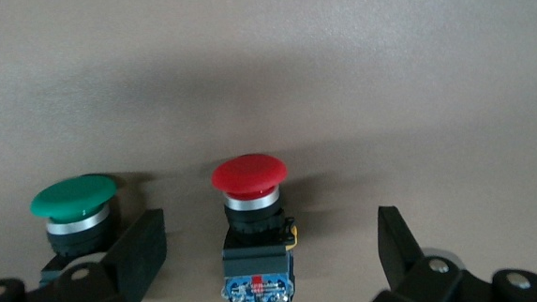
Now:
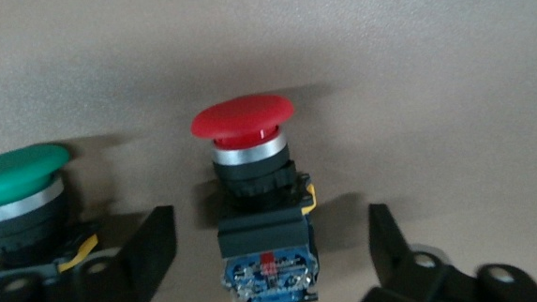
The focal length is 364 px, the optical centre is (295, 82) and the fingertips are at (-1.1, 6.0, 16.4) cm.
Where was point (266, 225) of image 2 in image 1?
[259, 256]
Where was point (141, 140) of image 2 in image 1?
[171, 178]
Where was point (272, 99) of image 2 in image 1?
[273, 162]
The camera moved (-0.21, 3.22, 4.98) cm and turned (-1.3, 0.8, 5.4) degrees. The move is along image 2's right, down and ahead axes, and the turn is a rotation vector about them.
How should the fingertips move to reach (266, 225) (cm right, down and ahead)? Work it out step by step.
Same point in image 1: (259, 256)
Lens distortion: small
Corrected for the turn = (259, 256) rotated by (1.3, -0.8, -5.4) degrees = (270, 249)
Parallax in y = 249 - 225 = 24 px
Pixels from centre = 249 - 82 = 167 px
Depth = (focal length × move down - pixels from centre × move ahead) / parallax = (364 × 3.22 - 167 × 4.98) / 24 = (1172.08 - 831.66) / 24 = 340.42 / 24 = 14.2 cm
Right of the camera = (x - centre x) × depth / focal length = (266 - 295) × 14.2 / 364 = -1.1 cm
Down from the camera = (y - centre y) × depth / focal length = (225 - 82) × 14.2 / 364 = 5.6 cm
Offset = (right, down, depth) - fingertips = (-1.1, 5.6, 14.2) - (-1.1, 6.0, 16.4) = (0.0, -0.4, -2.2) cm
Is that point where the fingertips would close? yes
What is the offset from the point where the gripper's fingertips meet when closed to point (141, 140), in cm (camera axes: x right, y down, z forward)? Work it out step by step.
Same point in image 1: (171, 178)
Lens distortion: small
Corrected for the turn = (171, 178) rotated by (1.3, -0.8, -5.4) degrees = (175, 181)
Parallax in y = 181 - 140 = 41 px
Pixels from centre = 181 - 82 = 99 px
Depth = (focal length × move down - pixels from centre × move ahead) / parallax = (364 × 3.22 - 99 × 4.98) / 41 = (1172.08 - 493.02) / 41 = 679.06 / 41 = 16.6 cm
Right of the camera = (x - centre x) × depth / focal length = (141 - 295) × 16.6 / 364 = -7.0 cm
Down from the camera = (y - centre y) × depth / focal length = (140 - 82) × 16.6 / 364 = 2.6 cm
Offset = (right, down, depth) - fingertips = (-7.0, 2.6, 16.6) - (-1.1, 6.0, 16.4) = (-5.9, -3.4, 0.2) cm
Is that point where the fingertips would close? no
